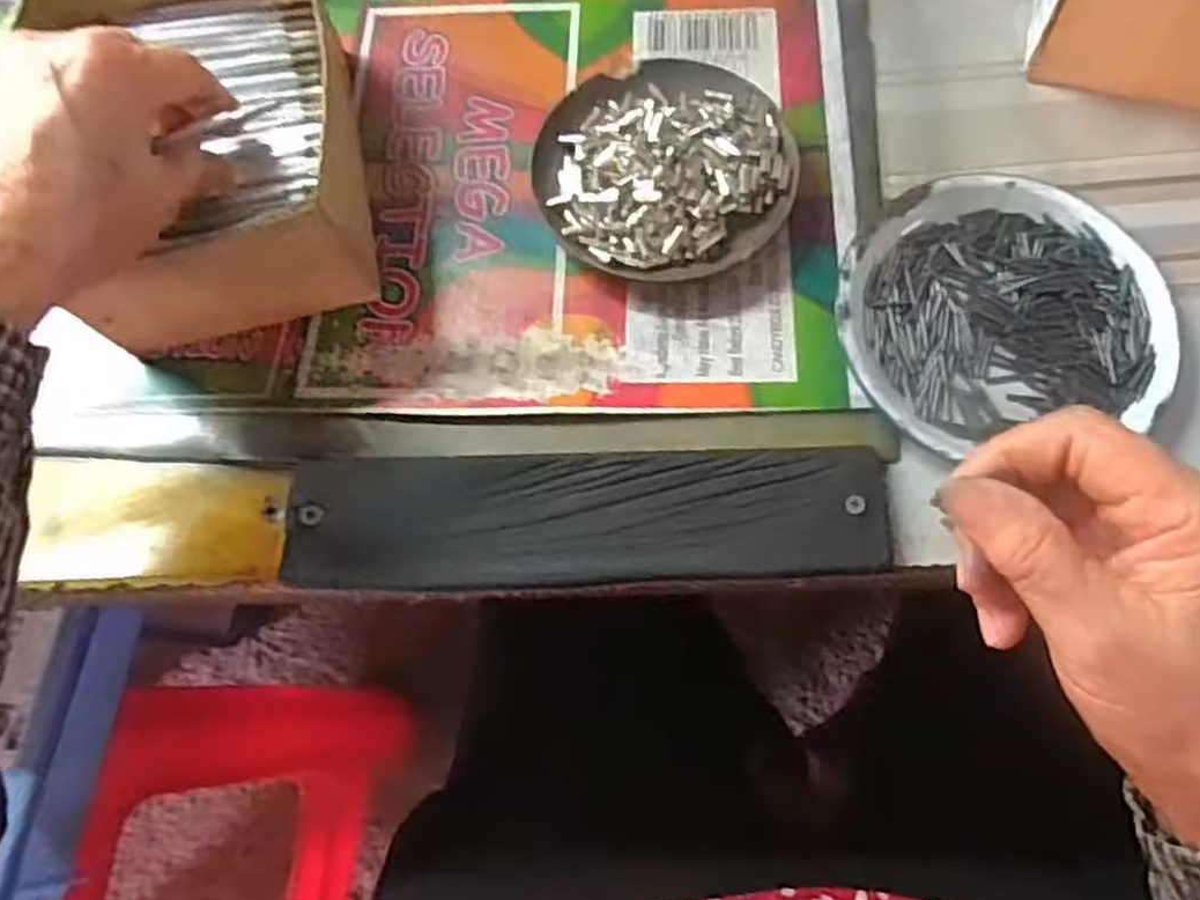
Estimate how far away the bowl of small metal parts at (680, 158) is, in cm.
38.4
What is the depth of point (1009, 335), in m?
0.354
